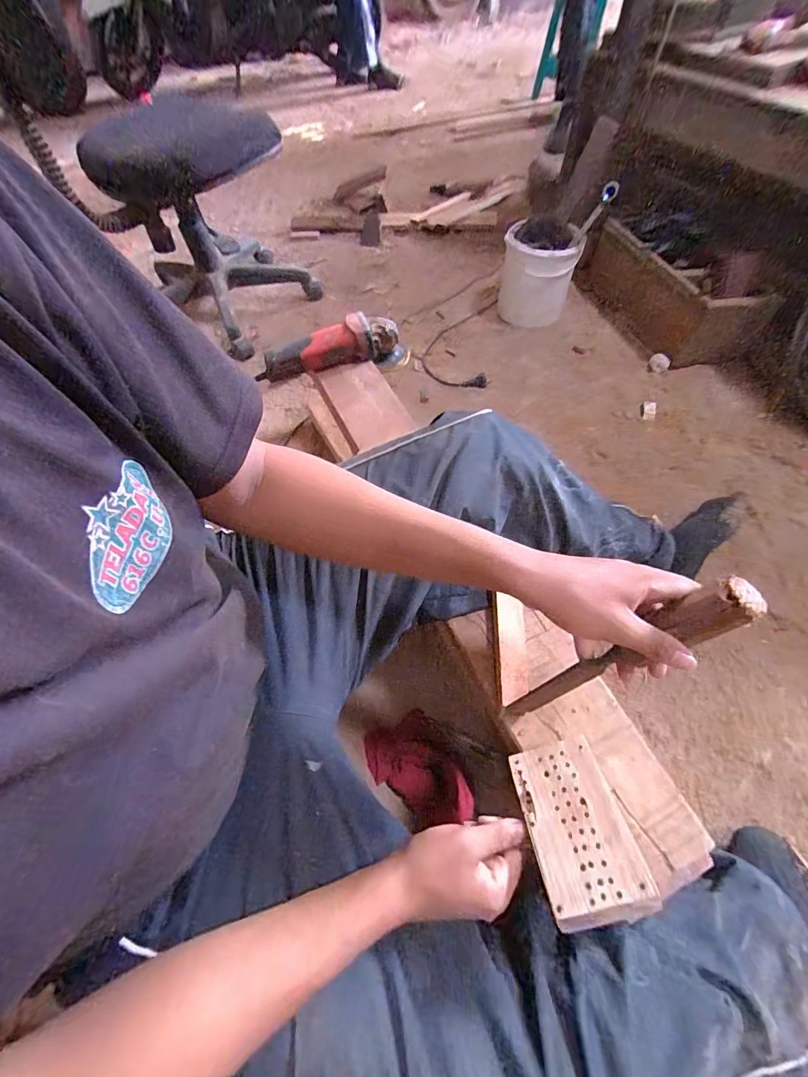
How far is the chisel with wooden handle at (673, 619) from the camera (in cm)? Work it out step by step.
Opposite edges: (504, 709), (765, 601)
Actual size ≈ 24.0 cm
Size in the image = √((765 - 504)² + (709 - 601)²) = 282 px
Focal length ≈ 430 px
Depth = focal length × actual size / size in the image = 430 × 24.0 / 282 = 36.6 cm
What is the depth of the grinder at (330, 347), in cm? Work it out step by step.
Opposite edges: (255, 376), (405, 354)
Actual size ≈ 29.5 cm
Size in the image = √((405 - 255)² + (376 - 354)²) = 152 px
Depth = focal length × actual size / size in the image = 430 × 29.5 / 152 = 83.5 cm
